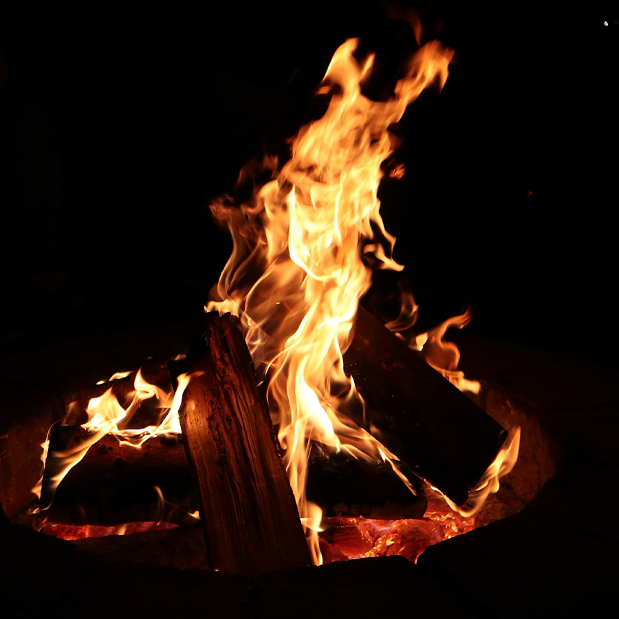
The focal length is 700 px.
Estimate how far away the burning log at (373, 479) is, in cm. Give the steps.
Edges: (307, 475), (427, 504)
True size ≈ 36.0 cm
Size in pixels = √((427 − 307)² + (504 − 475)²) = 123 px
Distance = focal length × true size / size in pixels = 700 × 36.0 / 123 = 204.9 cm
